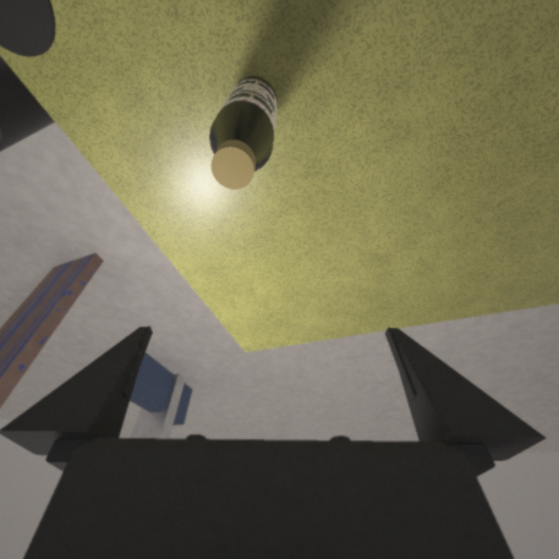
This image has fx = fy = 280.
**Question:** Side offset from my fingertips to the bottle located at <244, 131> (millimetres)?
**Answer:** Left: 18 millimetres.

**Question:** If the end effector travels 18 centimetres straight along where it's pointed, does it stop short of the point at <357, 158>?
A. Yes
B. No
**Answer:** A

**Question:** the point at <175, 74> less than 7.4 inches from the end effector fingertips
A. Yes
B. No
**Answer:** B

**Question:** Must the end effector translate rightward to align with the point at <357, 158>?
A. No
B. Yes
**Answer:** B

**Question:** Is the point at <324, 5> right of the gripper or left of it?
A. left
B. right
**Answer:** B

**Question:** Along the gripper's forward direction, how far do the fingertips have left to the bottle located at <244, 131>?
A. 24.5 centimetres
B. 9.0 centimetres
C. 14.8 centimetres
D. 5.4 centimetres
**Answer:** C

